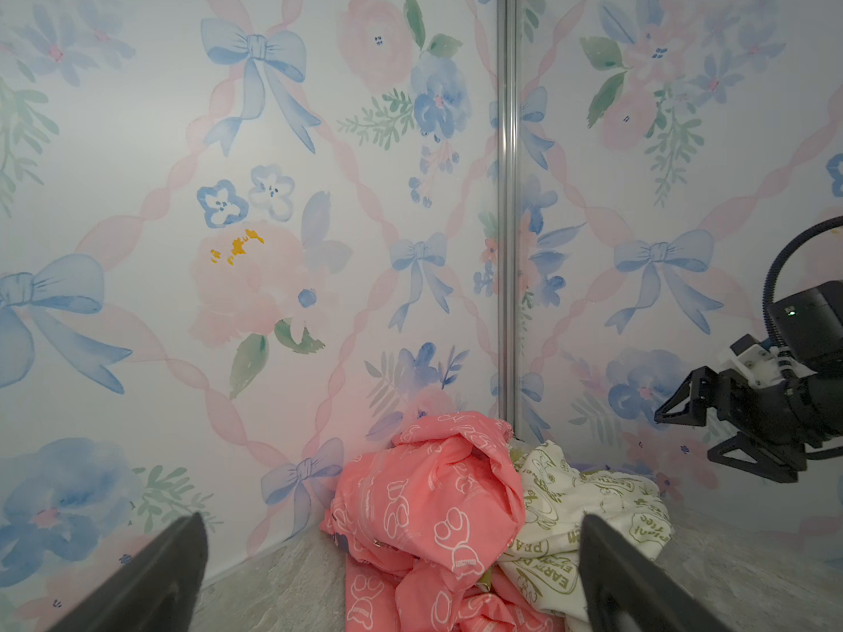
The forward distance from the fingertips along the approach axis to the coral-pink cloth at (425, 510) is 233 millimetres.
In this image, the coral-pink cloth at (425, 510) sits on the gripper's right.
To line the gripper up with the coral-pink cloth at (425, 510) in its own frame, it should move 45 millimetres to the right and 290 millimetres down.
